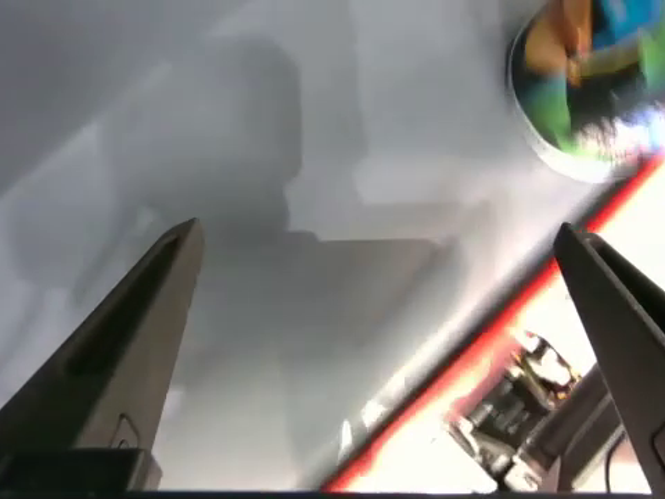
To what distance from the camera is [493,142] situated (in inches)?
6.44

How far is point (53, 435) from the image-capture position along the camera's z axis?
6.6 cm

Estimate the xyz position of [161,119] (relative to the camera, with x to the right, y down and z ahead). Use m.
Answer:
(-0.059, -0.045, 0.159)

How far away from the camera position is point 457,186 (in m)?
0.16

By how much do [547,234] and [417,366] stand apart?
67 millimetres

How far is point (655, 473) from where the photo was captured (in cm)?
8.2

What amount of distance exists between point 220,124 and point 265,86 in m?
0.02

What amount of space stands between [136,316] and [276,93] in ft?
0.33

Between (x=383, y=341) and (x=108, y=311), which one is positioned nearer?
(x=108, y=311)

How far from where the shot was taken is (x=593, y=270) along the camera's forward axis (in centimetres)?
10.5

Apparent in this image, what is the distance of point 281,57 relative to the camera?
163 millimetres

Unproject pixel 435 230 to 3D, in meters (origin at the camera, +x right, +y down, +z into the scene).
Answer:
(0.037, -0.006, 0.160)

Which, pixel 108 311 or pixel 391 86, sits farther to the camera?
pixel 391 86

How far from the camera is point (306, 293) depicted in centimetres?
15.6

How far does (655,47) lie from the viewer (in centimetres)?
11.6

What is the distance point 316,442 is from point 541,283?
0.320ft

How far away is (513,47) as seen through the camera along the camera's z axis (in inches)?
6.52

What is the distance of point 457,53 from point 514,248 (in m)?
0.07

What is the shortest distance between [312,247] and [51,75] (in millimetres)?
107

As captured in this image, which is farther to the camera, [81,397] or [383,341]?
[383,341]

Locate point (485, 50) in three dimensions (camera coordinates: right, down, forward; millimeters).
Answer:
(57, -74, 166)
